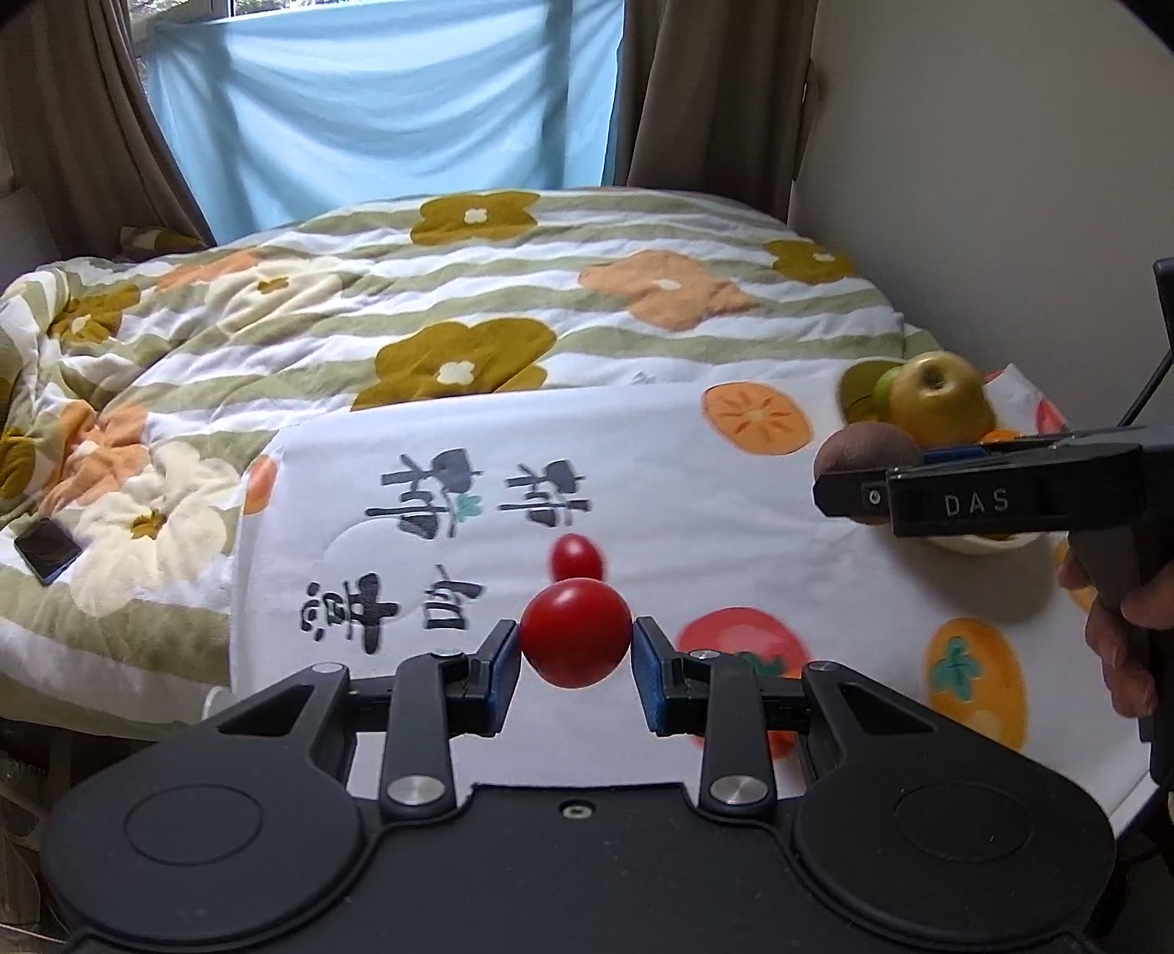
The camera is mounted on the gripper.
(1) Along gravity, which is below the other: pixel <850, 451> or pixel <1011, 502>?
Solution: Pixel <850, 451> is lower.
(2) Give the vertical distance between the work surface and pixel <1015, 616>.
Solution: Its height is 0.0 cm.
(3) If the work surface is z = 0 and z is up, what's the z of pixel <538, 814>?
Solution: Its height is 17.6 cm.
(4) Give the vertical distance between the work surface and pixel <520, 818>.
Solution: Its height is 17.6 cm.
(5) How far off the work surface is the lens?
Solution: It's 24.5 cm up.
